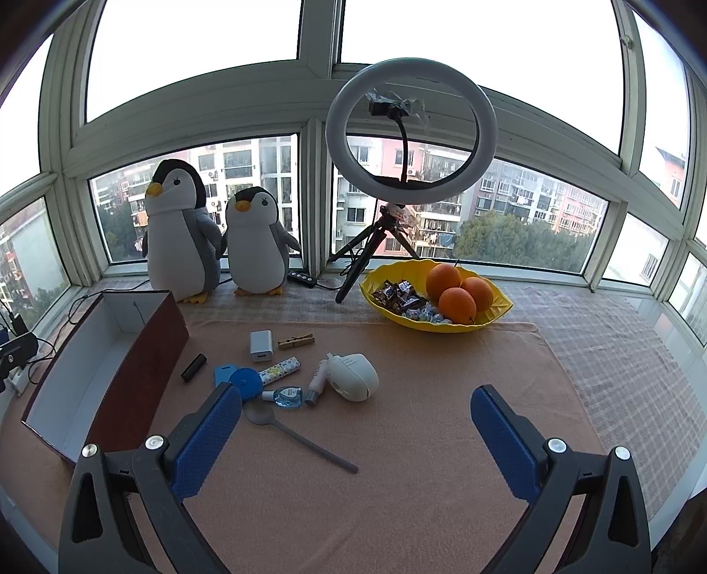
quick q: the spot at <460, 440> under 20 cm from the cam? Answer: no
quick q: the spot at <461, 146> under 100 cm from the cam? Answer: yes
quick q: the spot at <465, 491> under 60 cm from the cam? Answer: yes
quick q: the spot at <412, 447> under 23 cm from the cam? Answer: no
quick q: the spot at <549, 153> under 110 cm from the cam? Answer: yes
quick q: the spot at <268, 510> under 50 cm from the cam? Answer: yes
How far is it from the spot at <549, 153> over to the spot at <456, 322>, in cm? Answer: approx. 46.0 cm
